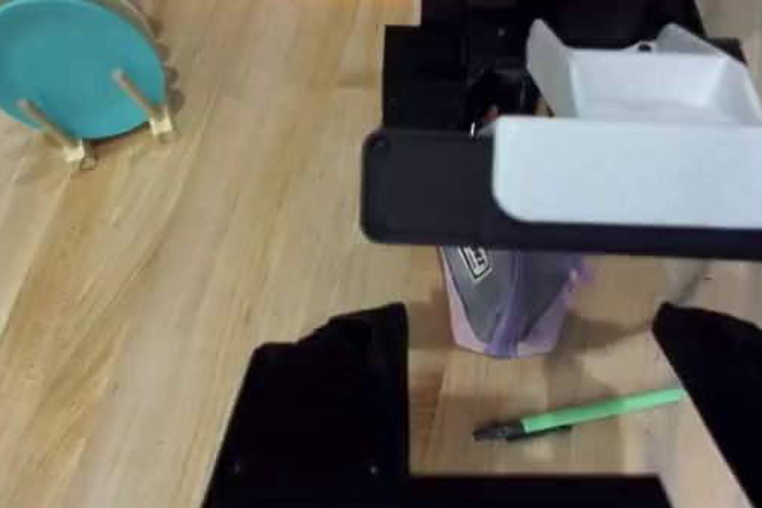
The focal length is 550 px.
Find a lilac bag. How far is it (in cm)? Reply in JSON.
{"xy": [510, 286], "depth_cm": 32.1}
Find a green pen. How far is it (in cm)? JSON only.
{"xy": [548, 423], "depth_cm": 36.4}
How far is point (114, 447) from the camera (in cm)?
37.8
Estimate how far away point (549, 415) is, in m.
0.367
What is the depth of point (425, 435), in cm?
37.2
